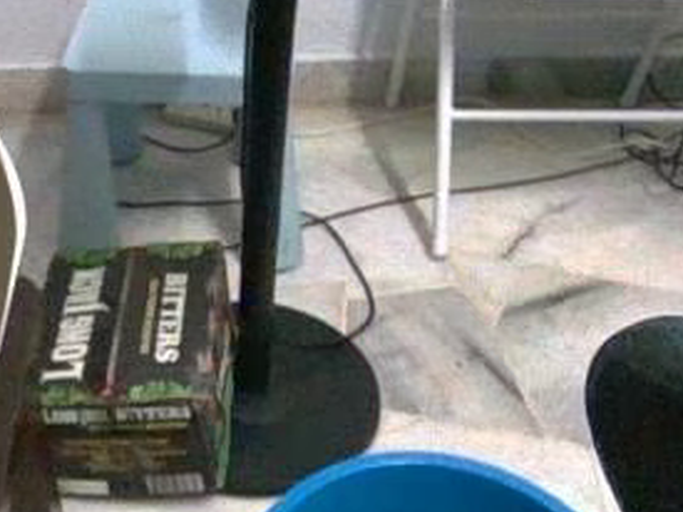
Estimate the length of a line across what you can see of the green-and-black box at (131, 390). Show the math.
Actual span ≈ 25.0 cm
Endpoints: (131, 249), (131, 495)
Apparent span = 495 − 249 = 246 px
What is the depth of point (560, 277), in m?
1.269
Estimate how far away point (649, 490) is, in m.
0.092
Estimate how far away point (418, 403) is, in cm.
110.5
